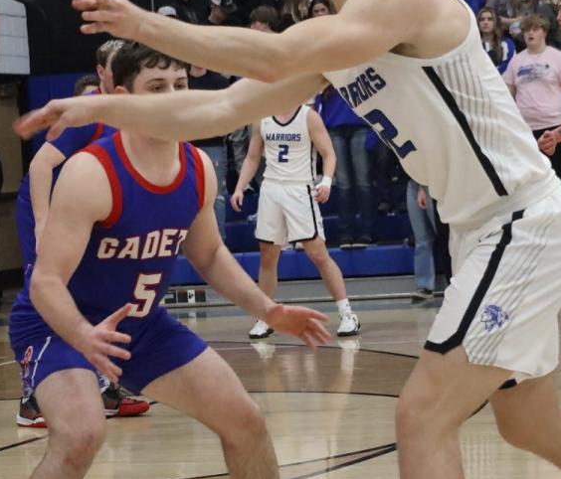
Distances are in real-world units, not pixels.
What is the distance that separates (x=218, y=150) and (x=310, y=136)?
361 cm

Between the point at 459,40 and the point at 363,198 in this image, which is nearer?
the point at 459,40

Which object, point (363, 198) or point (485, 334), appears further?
point (363, 198)

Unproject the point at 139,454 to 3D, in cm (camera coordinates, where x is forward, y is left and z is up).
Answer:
(560, 60, -91)

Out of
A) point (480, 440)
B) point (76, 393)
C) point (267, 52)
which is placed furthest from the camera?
point (480, 440)

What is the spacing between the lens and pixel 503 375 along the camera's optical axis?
2.94 m

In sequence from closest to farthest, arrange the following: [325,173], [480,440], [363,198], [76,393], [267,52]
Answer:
[267,52] → [76,393] → [480,440] → [325,173] → [363,198]

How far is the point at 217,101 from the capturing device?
10.3 ft

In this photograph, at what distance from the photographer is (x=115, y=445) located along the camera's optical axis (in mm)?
5834

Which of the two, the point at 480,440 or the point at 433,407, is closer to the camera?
the point at 433,407

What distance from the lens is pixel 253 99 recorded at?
315 cm

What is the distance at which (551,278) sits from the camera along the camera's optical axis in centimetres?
302

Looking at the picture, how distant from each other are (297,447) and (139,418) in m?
1.21

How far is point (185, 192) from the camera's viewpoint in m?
3.83

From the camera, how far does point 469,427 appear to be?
227 inches

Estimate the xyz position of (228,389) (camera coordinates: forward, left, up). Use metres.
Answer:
(3.76, 0.15, -0.42)

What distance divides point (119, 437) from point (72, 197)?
104 inches

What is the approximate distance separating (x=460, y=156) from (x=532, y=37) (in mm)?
7819

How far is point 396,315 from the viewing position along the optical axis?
33.3 ft

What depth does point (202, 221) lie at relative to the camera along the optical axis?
3.96 metres

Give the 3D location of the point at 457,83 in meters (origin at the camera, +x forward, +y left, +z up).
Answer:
(2.94, -0.39, 0.34)

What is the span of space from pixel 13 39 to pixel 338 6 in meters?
12.5

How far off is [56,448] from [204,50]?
4.21ft
